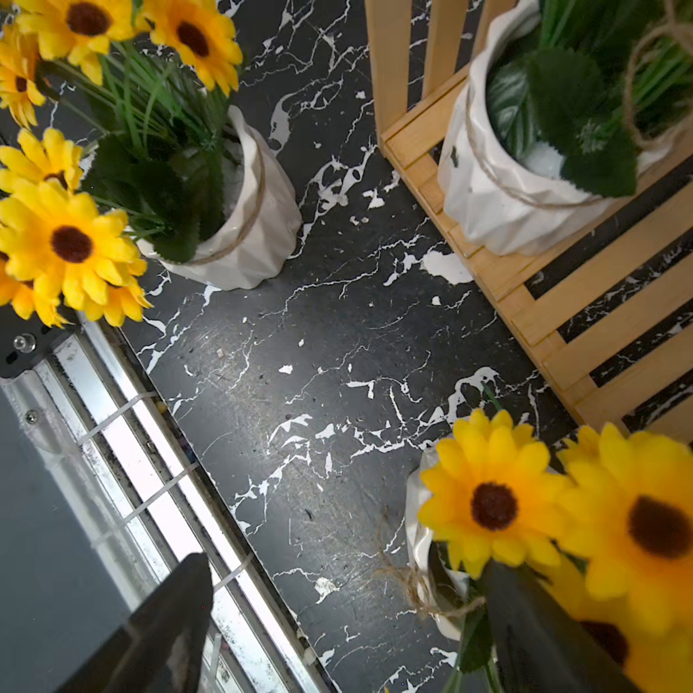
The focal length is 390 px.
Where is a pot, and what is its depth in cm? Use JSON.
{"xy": [242, 256], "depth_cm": 21.3}
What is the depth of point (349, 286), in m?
0.263
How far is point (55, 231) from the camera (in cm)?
12.0
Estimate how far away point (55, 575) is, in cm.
28.3
